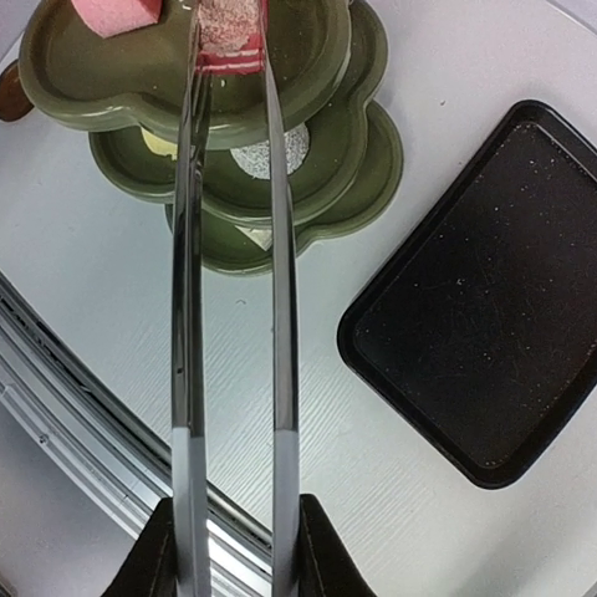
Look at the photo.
What does the arm have to do, in the gripper's frame, to bring its fingertips to the pink cake at (110,18) in millimeters? Use a full sentence. Answer: The fingertips will meet the pink cake at (110,18) after a gripper-frame move of 63 millimeters to the left, 136 millimeters up and 160 millimeters forward.
From the wrist camera view, how far is the tray at (494,320) from the fingertips in millimeters? Use a full sentence. Answer: Measured from the fingertips, the tray at (494,320) is 364 millimeters away.
